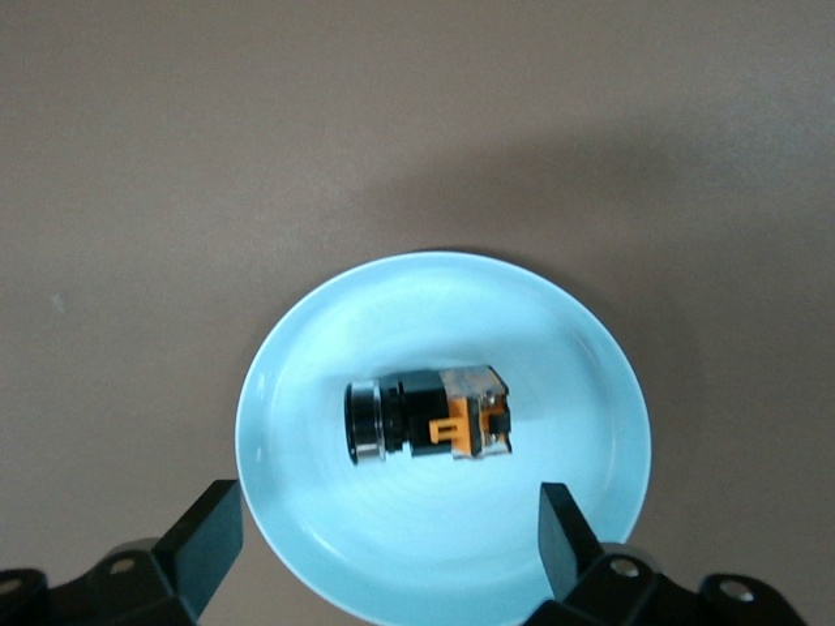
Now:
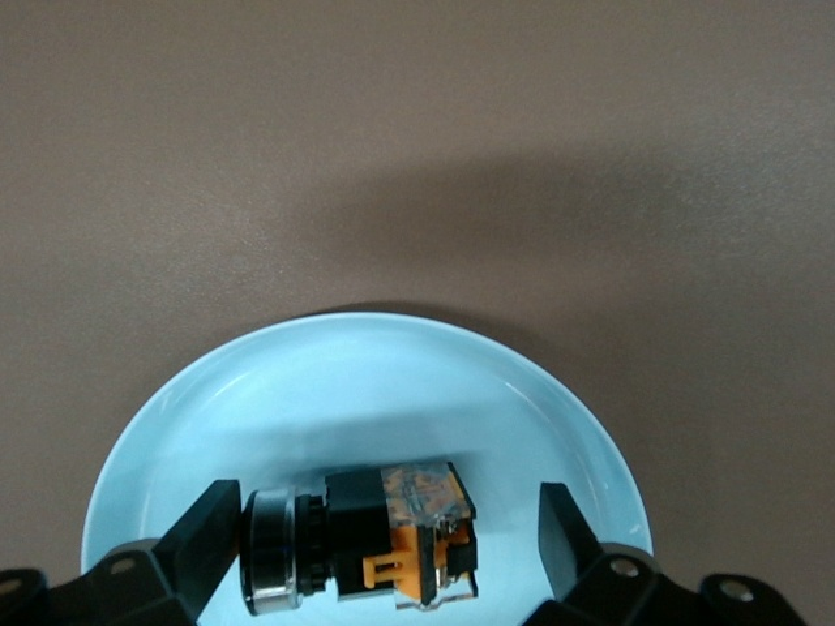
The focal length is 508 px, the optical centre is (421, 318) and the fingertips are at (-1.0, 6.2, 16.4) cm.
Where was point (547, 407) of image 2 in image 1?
[568, 321]
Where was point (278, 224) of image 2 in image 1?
[360, 194]
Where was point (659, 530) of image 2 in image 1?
[657, 414]
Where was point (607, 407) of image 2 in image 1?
[615, 319]
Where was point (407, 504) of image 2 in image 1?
[459, 387]
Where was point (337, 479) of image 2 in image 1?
[408, 375]
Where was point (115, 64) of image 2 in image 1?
[239, 84]
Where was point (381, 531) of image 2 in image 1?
[441, 403]
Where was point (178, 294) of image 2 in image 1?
[289, 249]
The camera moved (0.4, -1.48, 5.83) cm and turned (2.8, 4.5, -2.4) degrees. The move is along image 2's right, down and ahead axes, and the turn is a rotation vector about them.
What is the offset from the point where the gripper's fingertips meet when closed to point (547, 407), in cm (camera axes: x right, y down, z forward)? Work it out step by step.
Match in image 1: (568, 321)
Lens distortion: small
Corrected for the turn = (568, 321) rotated by (-2.8, -4.5, 2.4) degrees = (525, 351)
Disparity in y = 351 - 407 = -56 px
Pixels from centre = 351 - 318 = 33 px
Depth = (focal length × move down - pixels from centre × move ahead) / disparity = (508 × (-1.48) - 33 × 5.83) / (-56) = (-751.84 - 192.39) / (-56) = -944.23 / (-56) = 16.9 cm
Right of the camera = (x - centre x) × depth / focal length = (547 - 421) × 16.9 / 508 = 4.2 cm
Down from the camera = (y - centre y) × depth / focal length = (407 - 318) × 16.9 / 508 = 3.0 cm
From the fingertips = (right, down, depth) - fingertips = (4.2, 3.0, 16.9) - (-1.0, 6.2, 16.4) = (5.2, -3.2, 0.5) cm
Between the fingers? no
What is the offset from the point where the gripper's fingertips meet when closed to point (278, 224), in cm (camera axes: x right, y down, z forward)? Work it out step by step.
Match in image 1: (360, 194)
Lens distortion: small
Corrected for the turn = (360, 194) rotated by (-2.8, -4.5, 2.4) degrees = (325, 215)
Disparity in x = 325 - 278 = 47 px
Pixels from centre = 325 - 421 = -96 px
Depth = (focal length × move right - pixels from centre × move ahead) / disparity = (508 × 0.4 - (-96) × 5.83) / 47 = (203.2 - (-559.68)) / 47 = 762.88 / 47 = 16.2 cm
Right of the camera = (x - centre x) × depth / focal length = (278 - 421) × 16.2 / 508 = -4.6 cm
Down from the camera = (y - centre y) × depth / focal length = (224 - 318) × 16.2 / 508 = -3.0 cm
From the fingertips = (right, down, depth) - fingertips = (-4.6, -3.0, 16.2) - (-1.0, 6.2, 16.4) = (-3.6, -9.2, -0.2) cm
Between the fingers? no
